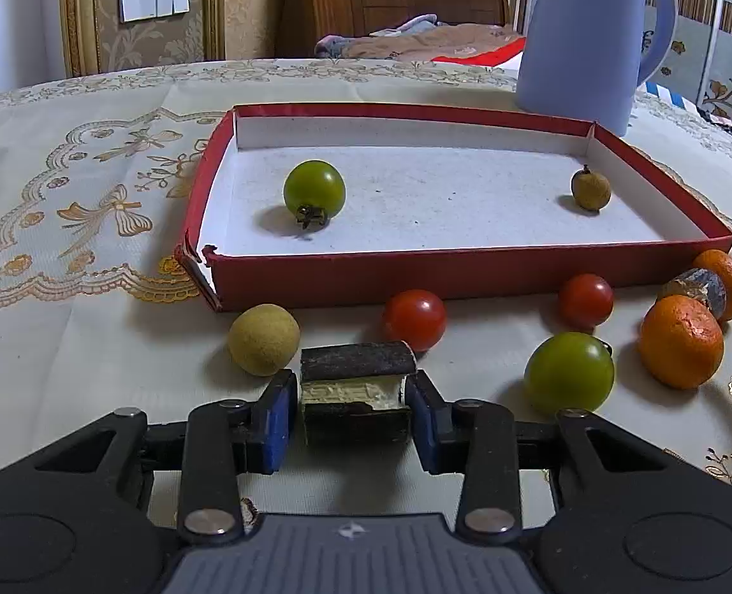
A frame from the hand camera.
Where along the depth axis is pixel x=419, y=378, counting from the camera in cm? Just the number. 13.3
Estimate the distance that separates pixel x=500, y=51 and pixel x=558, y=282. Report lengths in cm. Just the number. 154.4
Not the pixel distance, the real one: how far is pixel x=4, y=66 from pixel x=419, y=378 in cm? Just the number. 99.9
